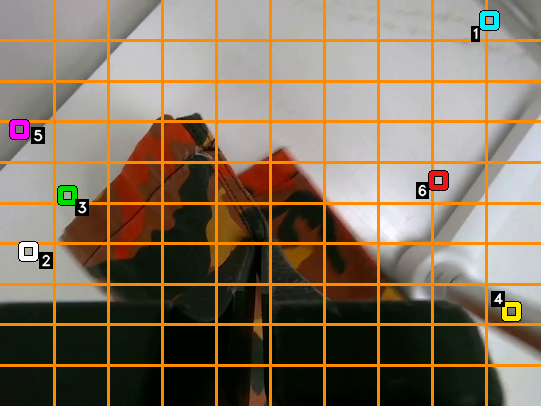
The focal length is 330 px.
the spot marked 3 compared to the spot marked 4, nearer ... spot marked 4
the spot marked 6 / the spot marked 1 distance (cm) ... 14
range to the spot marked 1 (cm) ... 27
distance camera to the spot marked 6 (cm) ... 27
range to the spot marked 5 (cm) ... 26
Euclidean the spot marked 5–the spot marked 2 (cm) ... 10
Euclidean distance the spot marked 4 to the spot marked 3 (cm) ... 31
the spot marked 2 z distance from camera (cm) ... 26
